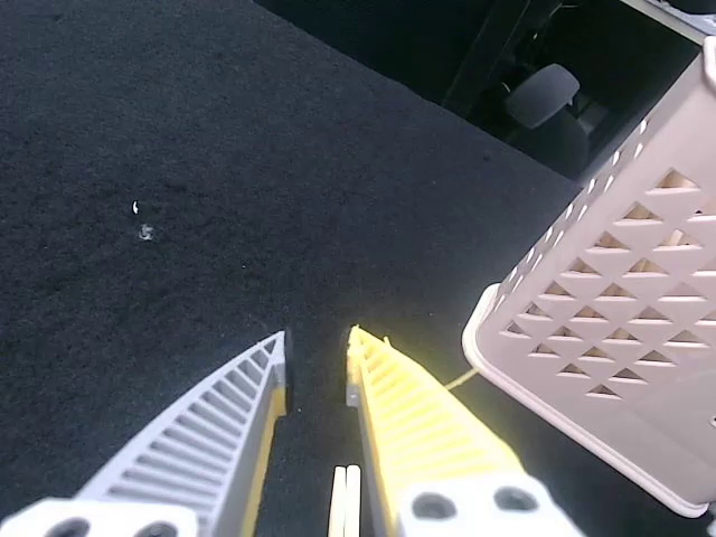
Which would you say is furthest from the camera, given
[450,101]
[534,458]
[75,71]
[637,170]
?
[450,101]

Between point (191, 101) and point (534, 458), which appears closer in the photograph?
point (534, 458)

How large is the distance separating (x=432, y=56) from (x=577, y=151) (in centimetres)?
31.2

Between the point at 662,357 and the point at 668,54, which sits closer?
the point at 662,357

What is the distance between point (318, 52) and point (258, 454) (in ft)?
1.23

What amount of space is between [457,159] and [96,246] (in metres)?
0.26

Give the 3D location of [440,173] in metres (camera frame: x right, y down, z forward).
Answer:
(0.067, -0.064, 0.364)

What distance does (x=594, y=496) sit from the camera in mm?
235

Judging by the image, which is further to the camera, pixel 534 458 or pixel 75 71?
pixel 75 71

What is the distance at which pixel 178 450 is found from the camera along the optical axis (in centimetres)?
9.3

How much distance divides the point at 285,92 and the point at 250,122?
5.2 cm

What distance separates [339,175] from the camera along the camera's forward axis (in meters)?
0.32

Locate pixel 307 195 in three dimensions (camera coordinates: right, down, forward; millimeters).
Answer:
(-23, -40, 301)

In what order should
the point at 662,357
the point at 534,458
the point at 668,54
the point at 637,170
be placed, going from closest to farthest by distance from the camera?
the point at 637,170 → the point at 662,357 → the point at 534,458 → the point at 668,54

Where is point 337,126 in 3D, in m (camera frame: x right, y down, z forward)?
(-0.006, -0.096, 0.358)

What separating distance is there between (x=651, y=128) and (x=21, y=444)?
24.7 centimetres

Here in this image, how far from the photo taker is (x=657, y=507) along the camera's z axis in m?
0.24

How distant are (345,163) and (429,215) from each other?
0.06 metres

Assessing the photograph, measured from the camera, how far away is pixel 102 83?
0.992ft

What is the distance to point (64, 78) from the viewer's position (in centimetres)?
29.4

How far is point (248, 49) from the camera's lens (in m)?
0.38

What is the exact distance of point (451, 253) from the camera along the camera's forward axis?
312 mm

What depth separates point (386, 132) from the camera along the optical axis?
375 mm
